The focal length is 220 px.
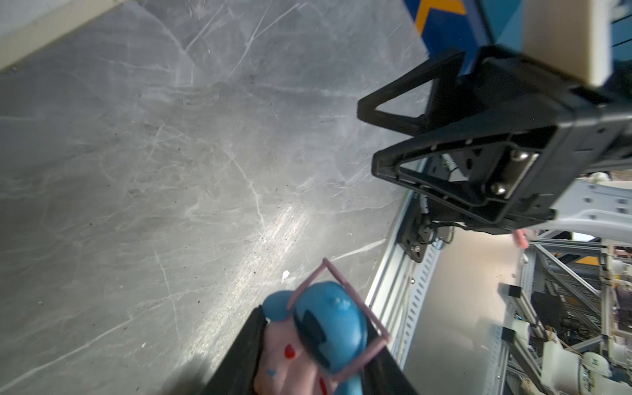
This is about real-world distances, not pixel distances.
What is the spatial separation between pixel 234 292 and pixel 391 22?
449 mm

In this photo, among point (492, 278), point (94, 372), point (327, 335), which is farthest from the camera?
point (492, 278)

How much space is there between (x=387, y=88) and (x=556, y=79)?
3.53 inches

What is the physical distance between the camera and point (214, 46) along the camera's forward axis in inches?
8.43

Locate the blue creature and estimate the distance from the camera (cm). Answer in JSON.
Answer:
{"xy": [328, 325], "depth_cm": 6.6}

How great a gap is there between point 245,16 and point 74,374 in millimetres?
316

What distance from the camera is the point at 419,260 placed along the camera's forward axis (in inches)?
14.62

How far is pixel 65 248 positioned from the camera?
0.153 metres

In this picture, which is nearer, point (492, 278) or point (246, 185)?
point (246, 185)

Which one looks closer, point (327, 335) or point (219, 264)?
point (327, 335)

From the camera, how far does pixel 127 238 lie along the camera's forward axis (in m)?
0.171

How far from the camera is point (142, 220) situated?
0.580 ft

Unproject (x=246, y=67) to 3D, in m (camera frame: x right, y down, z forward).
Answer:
(-0.064, -0.122, 0.230)

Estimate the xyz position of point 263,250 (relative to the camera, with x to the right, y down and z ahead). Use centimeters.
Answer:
(-4.6, 5.5, 23.1)

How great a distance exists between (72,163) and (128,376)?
0.501 feet

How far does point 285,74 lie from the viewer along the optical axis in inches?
10.07

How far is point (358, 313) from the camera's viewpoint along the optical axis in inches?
2.77

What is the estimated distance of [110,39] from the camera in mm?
171
